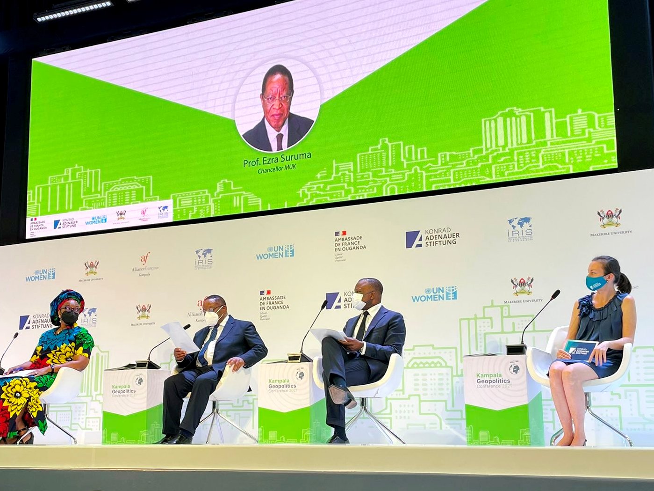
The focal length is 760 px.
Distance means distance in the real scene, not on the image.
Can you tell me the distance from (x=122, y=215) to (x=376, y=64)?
2.31m

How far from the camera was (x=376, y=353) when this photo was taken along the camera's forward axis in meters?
4.35

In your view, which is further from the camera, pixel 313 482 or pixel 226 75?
pixel 226 75

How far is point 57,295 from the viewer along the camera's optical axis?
5.64 meters

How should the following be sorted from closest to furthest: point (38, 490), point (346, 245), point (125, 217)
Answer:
point (38, 490) → point (346, 245) → point (125, 217)

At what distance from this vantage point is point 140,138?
6.01 m

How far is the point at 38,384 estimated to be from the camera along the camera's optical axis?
4.89 meters

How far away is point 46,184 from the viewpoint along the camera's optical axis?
6298 mm

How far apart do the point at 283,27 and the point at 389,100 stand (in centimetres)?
109

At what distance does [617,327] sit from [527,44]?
6.44 ft

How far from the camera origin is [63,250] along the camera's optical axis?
5.96 metres

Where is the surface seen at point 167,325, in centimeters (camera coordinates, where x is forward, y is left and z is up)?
(464, 98, -49)

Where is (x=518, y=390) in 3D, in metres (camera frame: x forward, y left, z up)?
(4.08, -1.02, -0.77)

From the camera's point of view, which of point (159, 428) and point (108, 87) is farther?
point (108, 87)

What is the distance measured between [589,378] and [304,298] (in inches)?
77.2

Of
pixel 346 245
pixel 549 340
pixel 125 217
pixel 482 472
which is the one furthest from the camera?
pixel 125 217

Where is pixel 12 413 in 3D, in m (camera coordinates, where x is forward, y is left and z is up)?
(4.79, 2.00, -1.07)

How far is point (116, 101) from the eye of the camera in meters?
6.17

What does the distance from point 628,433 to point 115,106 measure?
4.46 m

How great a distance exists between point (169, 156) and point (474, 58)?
2.42m

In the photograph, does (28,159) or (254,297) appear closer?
(254,297)

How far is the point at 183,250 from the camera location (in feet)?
18.2

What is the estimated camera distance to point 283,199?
17.9 ft
